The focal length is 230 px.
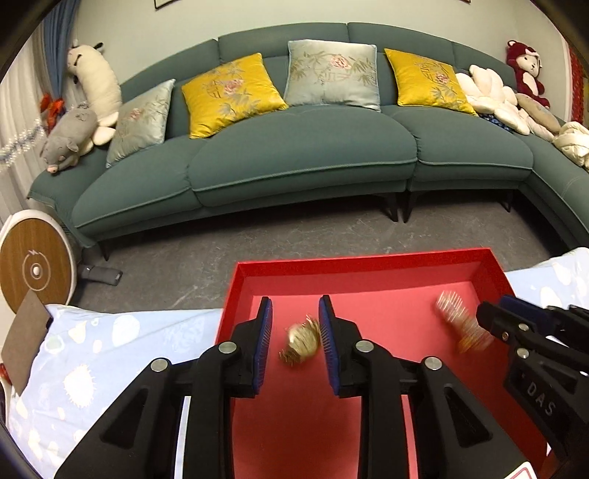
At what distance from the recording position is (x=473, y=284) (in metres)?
0.185

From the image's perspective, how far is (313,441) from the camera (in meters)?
0.120

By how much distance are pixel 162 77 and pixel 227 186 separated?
1.000 metres

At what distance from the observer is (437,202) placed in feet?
2.959

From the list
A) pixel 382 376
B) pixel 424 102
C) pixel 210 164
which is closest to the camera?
pixel 382 376

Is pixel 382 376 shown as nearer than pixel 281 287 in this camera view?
Yes

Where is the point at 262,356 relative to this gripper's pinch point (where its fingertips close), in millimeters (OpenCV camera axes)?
(-12, 6, -52)

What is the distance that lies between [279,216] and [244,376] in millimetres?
917

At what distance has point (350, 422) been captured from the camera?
127mm

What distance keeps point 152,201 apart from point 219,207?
0.234 meters

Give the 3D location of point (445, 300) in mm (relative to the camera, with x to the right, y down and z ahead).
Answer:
(135, 47, 169)

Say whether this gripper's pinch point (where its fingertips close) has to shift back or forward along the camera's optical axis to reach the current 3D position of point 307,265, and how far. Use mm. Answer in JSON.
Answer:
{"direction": "forward", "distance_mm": 56}

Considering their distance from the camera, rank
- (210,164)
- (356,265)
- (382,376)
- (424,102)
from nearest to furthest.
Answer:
(382,376) < (356,265) < (210,164) < (424,102)

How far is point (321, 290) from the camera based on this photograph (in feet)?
0.681

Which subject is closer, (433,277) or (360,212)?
(433,277)

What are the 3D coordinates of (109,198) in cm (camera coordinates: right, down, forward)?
(-70.1, -18.5, 63.5)

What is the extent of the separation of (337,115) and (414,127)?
271mm

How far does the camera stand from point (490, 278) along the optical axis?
155 millimetres

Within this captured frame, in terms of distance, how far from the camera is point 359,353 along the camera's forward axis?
0.072 m

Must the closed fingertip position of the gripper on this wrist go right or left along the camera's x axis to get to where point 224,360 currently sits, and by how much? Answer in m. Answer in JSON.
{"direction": "left", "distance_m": 0.024}

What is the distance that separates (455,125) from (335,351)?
2.998 ft

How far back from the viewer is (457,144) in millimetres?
554

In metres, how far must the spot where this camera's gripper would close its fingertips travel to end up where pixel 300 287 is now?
0.075

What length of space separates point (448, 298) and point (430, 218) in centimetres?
80.5

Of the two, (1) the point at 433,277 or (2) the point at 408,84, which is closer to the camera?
(1) the point at 433,277

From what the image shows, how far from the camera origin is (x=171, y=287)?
0.772 m

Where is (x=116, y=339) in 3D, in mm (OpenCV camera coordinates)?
(-209, 107, 189)
